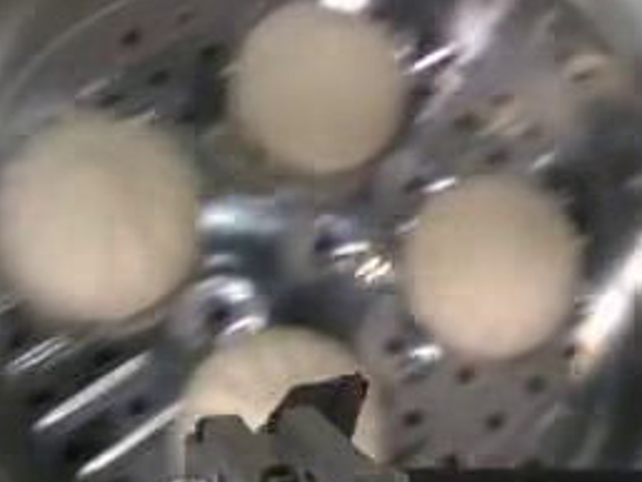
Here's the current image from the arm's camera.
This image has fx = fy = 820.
the spot at (553, 166) depth estimate ... 36.8 cm
the spot at (395, 71) distance to camera ... 36.4 cm
the spot at (243, 118) distance to camera ... 36.2 cm
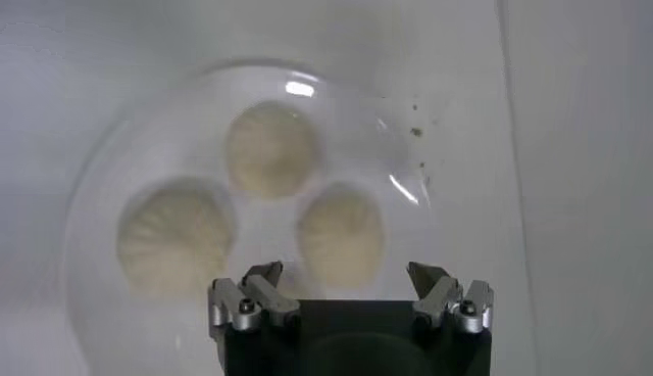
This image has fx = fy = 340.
the spot at (534, 340) depth estimate ... 39.6 cm
the spot at (555, 263) distance to camera ... 37.7 cm
the spot at (595, 103) distance to camera ... 36.1 cm
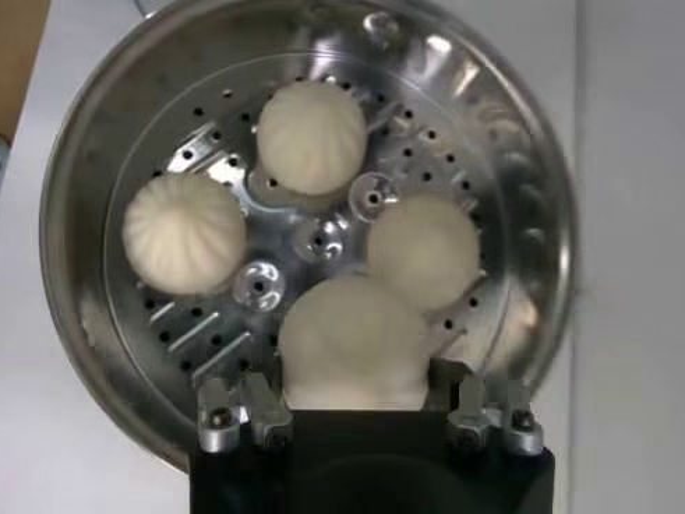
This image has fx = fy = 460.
the spot at (265, 479) depth estimate ... 13.2 cm
the spot at (209, 48) distance to camera ... 30.0 cm
the spot at (528, 370) distance to camera ... 25.4 cm
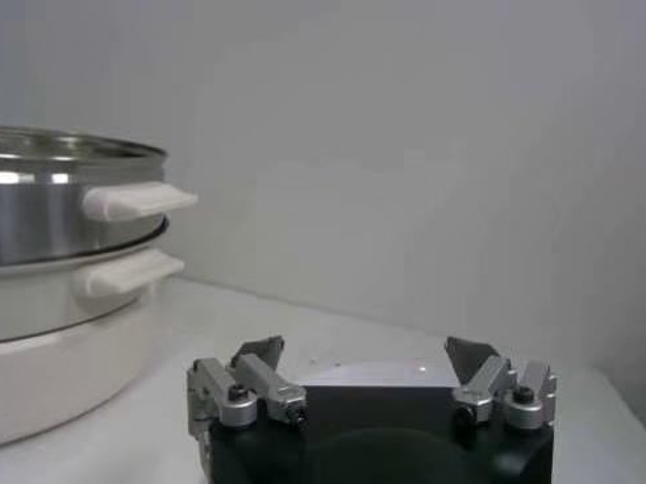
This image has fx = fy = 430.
the spot at (91, 87) depth estimate ... 68.2 cm
the spot at (626, 215) distance to camera ... 50.9 cm
the spot at (54, 170) distance to camera ... 30.3 cm
